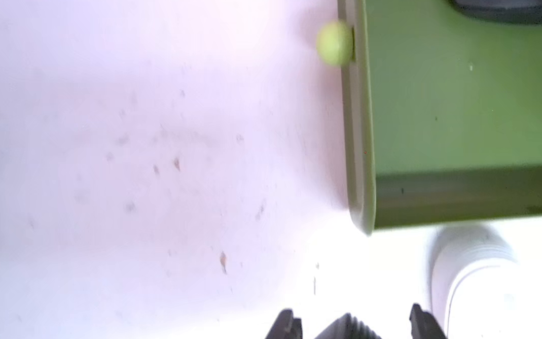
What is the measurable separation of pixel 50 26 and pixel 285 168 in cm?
17.0

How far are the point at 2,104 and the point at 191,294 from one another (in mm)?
156

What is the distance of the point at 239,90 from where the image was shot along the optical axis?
22.9 centimetres

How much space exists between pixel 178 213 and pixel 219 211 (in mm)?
24

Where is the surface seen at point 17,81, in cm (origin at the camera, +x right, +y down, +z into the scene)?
(-14.9, -5.2, 24.5)

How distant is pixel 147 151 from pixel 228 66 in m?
0.070

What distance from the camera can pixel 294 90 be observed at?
0.224 m

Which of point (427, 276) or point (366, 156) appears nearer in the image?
point (366, 156)

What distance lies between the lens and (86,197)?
0.767 ft

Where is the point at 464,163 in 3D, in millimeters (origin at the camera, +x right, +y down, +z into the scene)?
(130, -3, 206)

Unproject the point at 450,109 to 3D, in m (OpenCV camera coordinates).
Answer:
(0.123, -0.038, 0.211)

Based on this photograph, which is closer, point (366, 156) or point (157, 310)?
point (366, 156)

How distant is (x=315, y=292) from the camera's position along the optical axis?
213 mm

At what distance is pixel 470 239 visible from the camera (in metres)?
0.191

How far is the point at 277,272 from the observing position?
21.6 cm

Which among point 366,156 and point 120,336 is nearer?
point 366,156

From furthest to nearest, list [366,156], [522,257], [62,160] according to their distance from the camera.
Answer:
[62,160] → [522,257] → [366,156]

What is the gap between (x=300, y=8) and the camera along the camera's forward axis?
22.9 cm

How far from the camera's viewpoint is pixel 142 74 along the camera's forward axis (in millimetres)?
237

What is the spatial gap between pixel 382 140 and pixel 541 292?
0.460 ft

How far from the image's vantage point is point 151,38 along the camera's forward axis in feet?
0.783

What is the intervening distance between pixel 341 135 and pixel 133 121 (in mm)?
129

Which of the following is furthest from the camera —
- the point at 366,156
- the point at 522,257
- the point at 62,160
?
the point at 62,160
